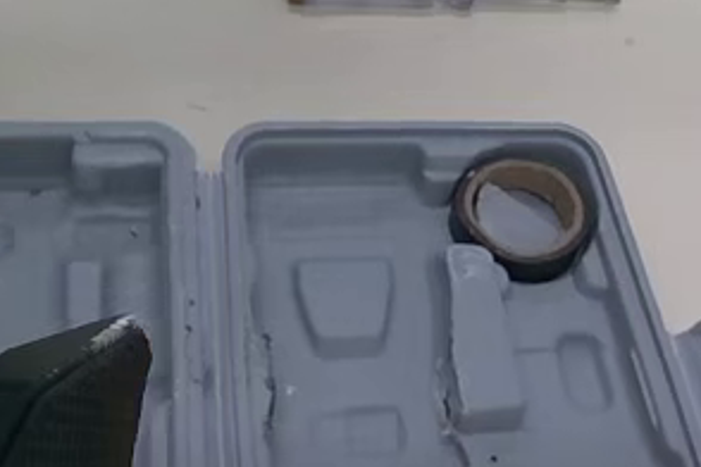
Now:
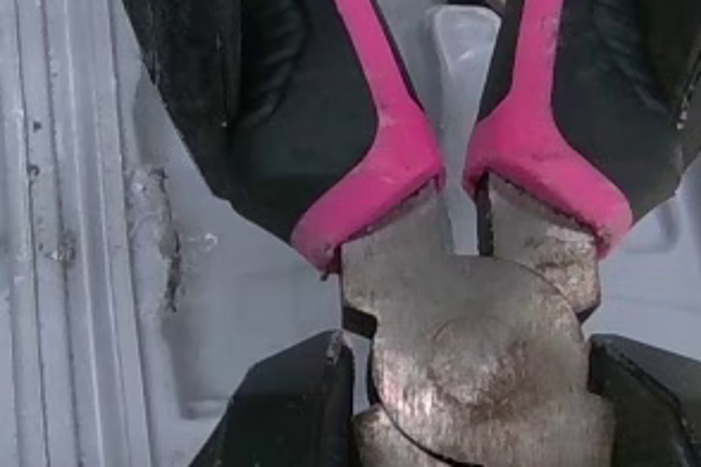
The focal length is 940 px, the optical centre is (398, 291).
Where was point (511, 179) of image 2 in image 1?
moved
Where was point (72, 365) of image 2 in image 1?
[207, 453]
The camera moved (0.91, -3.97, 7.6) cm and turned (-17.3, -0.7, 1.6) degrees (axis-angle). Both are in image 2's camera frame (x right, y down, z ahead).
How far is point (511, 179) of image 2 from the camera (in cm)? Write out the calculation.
In image 1: it moved, so can't triangulate
Estimated depth: about 9.2 cm
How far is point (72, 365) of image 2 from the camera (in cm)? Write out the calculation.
In image 1: (207, 453)
Lens distortion: small
With the camera's turn undone = (207, 453) rotated by (17.3, 0.7, -1.6) degrees = (221, 172)
Shift in y = 172 - 365 = -193 px
Pixels from centre = 172 - 291 = -119 px
Depth = (focal length * move down - pixels from centre * move ahead) / shift = (940 * (-3.97) - (-119) * 7.6) / (-193) = (-3731.8 - (-904.4)) / (-193) = -2827.4 / (-193) = 14.6 cm
